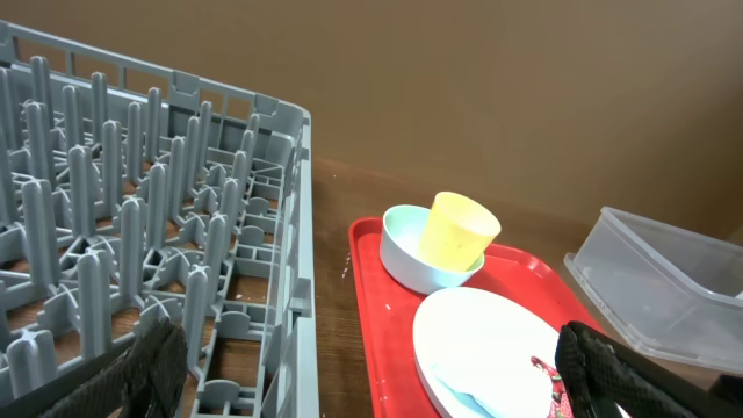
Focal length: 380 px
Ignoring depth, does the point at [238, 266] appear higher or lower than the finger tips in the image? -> higher
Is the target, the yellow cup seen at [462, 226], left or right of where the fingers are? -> right
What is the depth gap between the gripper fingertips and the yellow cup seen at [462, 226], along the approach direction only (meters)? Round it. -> 0.25 m
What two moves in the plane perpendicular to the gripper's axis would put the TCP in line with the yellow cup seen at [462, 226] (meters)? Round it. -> right 0.09 m, down 0.10 m
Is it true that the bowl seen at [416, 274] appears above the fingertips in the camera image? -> yes
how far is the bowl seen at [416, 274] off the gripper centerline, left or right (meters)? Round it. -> right 0.04 m
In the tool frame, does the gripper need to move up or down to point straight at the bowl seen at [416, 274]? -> down
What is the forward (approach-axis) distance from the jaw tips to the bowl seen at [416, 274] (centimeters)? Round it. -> 24 cm
